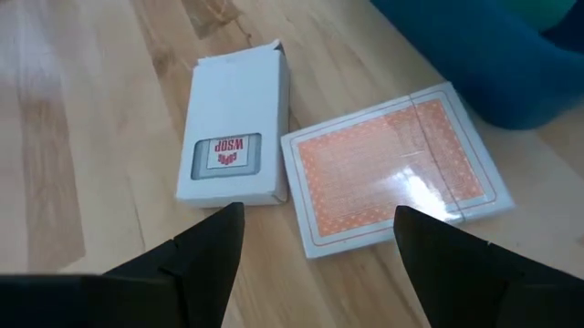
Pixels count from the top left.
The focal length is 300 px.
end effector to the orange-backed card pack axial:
3.8 cm
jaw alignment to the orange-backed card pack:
Right by 4.0 cm, up by 1.1 cm
